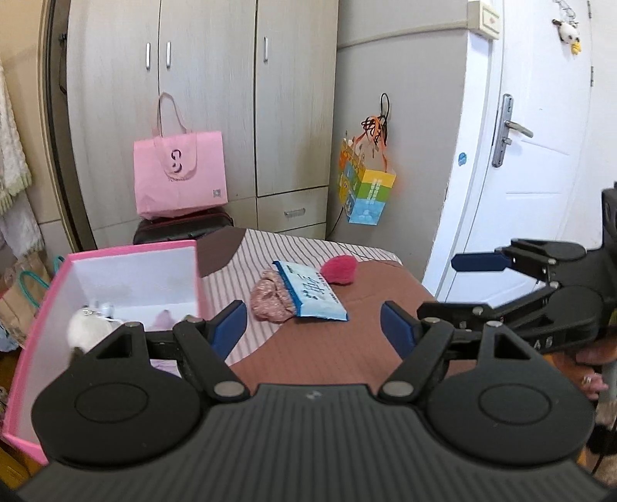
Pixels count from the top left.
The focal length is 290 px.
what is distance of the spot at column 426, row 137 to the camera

73.4 cm

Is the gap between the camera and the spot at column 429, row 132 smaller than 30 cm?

No

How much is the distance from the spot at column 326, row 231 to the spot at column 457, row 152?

89.4 cm

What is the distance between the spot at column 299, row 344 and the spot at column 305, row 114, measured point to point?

97.6 cm

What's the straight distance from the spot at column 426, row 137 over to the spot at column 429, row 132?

2.1 cm

